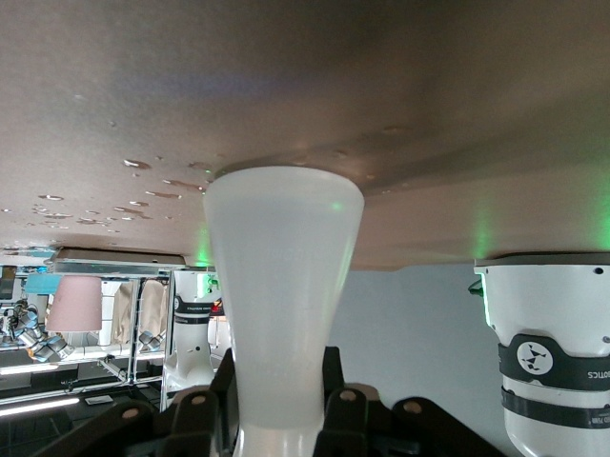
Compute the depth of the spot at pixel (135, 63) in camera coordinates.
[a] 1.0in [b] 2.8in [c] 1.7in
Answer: b
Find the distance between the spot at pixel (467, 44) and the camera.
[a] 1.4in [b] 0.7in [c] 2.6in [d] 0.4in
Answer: c
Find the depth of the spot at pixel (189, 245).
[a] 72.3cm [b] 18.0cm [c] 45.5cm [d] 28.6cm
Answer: c
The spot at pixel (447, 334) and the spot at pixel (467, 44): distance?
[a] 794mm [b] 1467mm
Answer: b
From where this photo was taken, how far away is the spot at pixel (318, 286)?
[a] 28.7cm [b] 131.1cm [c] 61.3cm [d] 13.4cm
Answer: d
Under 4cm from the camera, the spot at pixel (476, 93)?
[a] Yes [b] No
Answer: b
